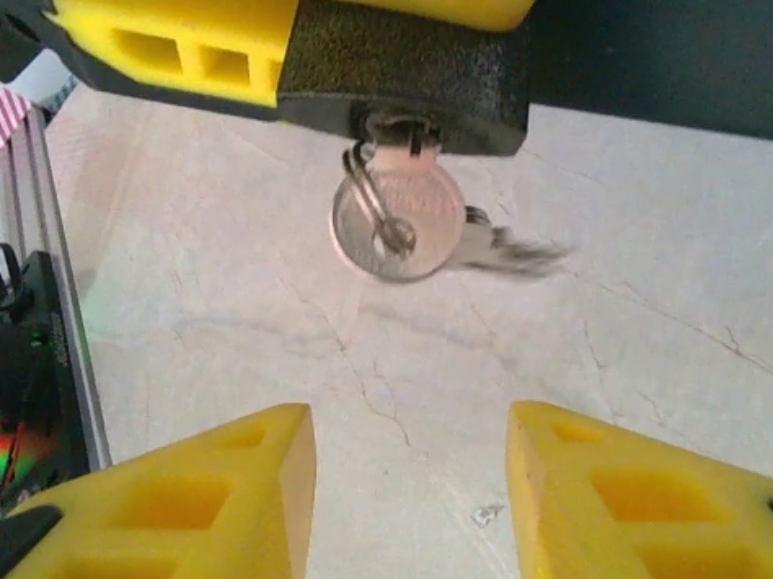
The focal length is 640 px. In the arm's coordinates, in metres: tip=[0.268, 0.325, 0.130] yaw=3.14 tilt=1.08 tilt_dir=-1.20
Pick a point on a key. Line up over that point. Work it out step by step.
Key: pixel (397, 216)
Where the gripper would land: (653, 487)
Offset right in the picture ≈ 0.012 m (as if seen from straight overhead; perspective puts the point's pixel left of the landing spot)
Offset up in the picture ≈ 0.025 m
Picture right, in the arm's axes = (cos(yaw), sin(yaw)) = (cos(3.14), sin(3.14)) = (-1.000, 0.002)
Picture up, in the arm's axes = (-sin(yaw), cos(yaw)) = (-0.002, -1.000)
Move = offset right × picture right + offset up × picture up = 0.012 × (-1.000, 0.002) + 0.025 × (-0.002, -1.000) = (-0.012, -0.025) m
Goal = tip + move = (0.268, 0.325) + (-0.012, -0.025) = (0.256, 0.300) m
Distance to move = √((-0.012)² + (-0.025)²) = 0.028 m
Lined up already (within 0.02 m)? 0.028 ≥ 0.02, so no
